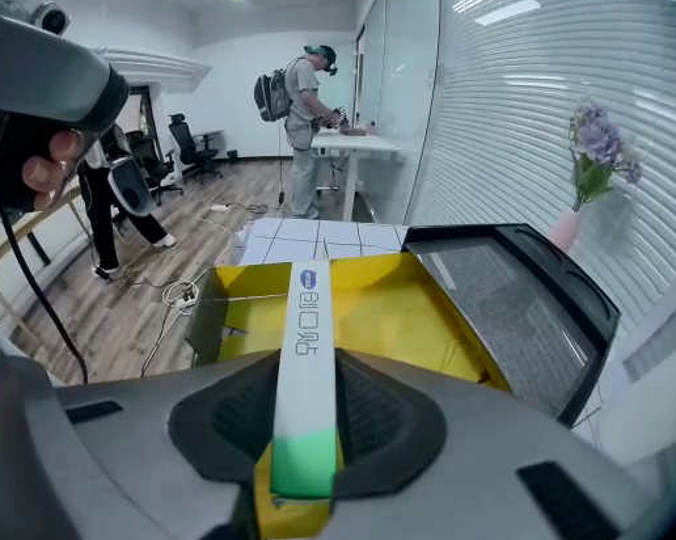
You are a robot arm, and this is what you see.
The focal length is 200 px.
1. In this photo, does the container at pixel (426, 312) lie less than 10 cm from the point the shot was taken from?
Nope
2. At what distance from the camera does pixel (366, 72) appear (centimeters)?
187.9 cm
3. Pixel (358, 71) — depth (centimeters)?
231.1 cm
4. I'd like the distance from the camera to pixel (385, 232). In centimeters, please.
33.6 cm
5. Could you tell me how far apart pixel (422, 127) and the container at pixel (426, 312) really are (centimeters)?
112.7 cm
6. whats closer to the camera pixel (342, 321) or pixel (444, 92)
Pixel (342, 321)
